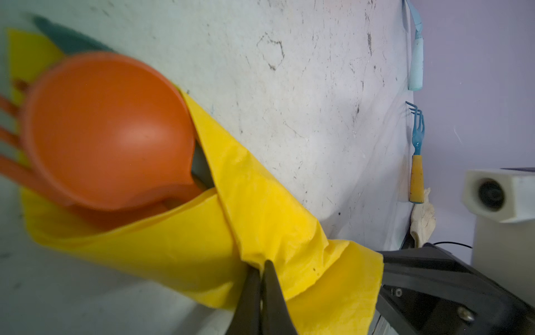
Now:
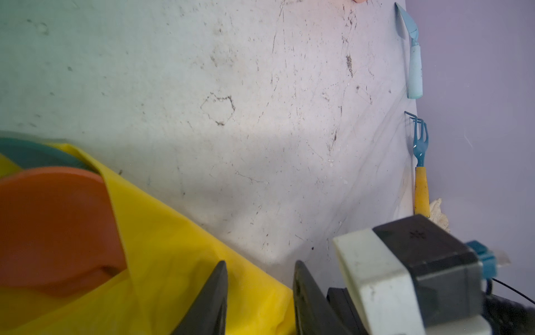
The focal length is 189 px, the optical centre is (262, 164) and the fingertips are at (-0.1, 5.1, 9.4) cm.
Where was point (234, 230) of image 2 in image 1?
[281, 180]
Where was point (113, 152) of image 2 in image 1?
[181, 69]
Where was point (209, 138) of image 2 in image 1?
[263, 80]
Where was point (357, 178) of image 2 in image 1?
[372, 155]
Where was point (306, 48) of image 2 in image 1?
[339, 14]
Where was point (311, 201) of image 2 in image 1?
[339, 167]
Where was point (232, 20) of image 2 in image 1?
out of view
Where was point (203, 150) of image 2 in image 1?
[258, 91]
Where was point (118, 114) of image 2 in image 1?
[186, 27]
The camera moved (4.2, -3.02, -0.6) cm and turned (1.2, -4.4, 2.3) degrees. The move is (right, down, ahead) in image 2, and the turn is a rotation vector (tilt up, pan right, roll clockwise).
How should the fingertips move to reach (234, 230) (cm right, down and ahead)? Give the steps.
In image 1: (281, 180)
Lens distortion: small
Corrected for the turn = (281, 180) rotated by (-1.2, 4.4, -2.3) degrees = (297, 183)
Disparity in x = 297 - 234 = 63 px
Pixels from centre = 297 - 262 = 35 px
Depth = (focal length * move right - pixels from centre * move ahead) / disparity = (189 * 4.2 - 35 * (-0.6)) / 63 = (793.8 - (-21)) / 63 = 814.8 / 63 = 12.9 cm
Right of the camera ~ -2.0 cm
Down from the camera ~ 4.2 cm
Offset = (right, down, depth) - fingertips = (-2.0, 4.2, 12.9) - (-0.1, 5.1, 9.4) = (-1.9, -0.9, 3.5) cm
Would the fingertips close on that exact spot? no
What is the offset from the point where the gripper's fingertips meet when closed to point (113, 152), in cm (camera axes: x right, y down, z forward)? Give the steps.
In image 1: (181, 69)
Lens distortion: small
Corrected for the turn = (181, 69) rotated by (-1.2, 4.4, -2.3) degrees = (195, 80)
Disparity in x = 195 - 113 = 82 px
Pixels from centre = 195 - 262 = -67 px
Depth = (focal length * move right - pixels from centre * move ahead) / disparity = (189 * 4.2 - (-67) * (-0.6)) / 82 = (793.8 - 40.2) / 82 = 753.6 / 82 = 9.2 cm
Right of the camera = (x - centre x) * depth / focal length = (113 - 262) * 9.2 / 189 = -7.3 cm
Down from the camera = (y - centre y) * depth / focal length = (152 - 164) * 9.2 / 189 = -0.6 cm
Offset = (right, down, depth) - fingertips = (-7.3, -0.6, 9.2) - (-0.1, 5.1, 9.4) = (-7.2, -5.7, -0.2) cm
Would the fingertips close on that exact spot? no
